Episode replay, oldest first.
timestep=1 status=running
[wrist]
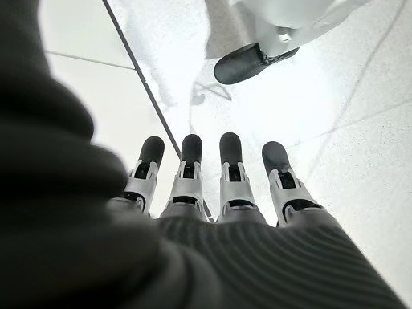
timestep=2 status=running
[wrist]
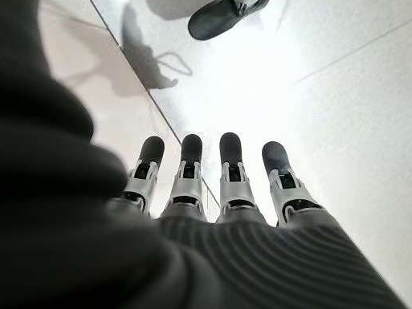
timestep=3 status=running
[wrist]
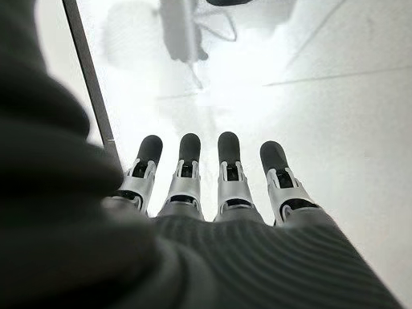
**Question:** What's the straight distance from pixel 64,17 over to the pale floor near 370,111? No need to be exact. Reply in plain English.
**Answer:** My estimate is 0.66 metres.

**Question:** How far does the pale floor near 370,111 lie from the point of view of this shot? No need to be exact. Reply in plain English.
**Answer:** It's roughly 0.53 metres from the lens.

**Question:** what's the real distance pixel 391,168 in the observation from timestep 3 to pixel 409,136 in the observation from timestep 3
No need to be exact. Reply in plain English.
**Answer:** Somewhere around 0.08 metres.

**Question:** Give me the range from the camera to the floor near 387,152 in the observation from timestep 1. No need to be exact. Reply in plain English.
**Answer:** Looks like 0.53 metres.

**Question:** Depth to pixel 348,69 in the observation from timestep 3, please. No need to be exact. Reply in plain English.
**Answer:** The depth is 0.51 metres.

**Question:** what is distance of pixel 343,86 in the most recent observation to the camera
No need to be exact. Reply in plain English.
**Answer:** It's 0.52 metres away.

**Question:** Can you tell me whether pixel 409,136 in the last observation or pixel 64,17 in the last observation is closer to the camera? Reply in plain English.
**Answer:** Pixel 64,17 in the last observation.

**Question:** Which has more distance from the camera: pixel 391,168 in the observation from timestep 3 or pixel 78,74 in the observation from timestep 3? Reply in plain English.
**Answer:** That's pixel 391,168 in the observation from timestep 3.

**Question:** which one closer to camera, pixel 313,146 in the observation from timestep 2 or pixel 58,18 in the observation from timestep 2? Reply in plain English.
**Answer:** Looks like pixel 58,18 in the observation from timestep 2.

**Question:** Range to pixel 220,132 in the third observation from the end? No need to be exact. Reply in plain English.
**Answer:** Depth: 0.57 metres.

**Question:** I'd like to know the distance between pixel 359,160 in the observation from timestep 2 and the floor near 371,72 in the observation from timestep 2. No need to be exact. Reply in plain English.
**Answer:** 0.21 metres or so.

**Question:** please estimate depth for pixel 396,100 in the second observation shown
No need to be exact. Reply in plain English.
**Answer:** It's about 0.57 metres away.

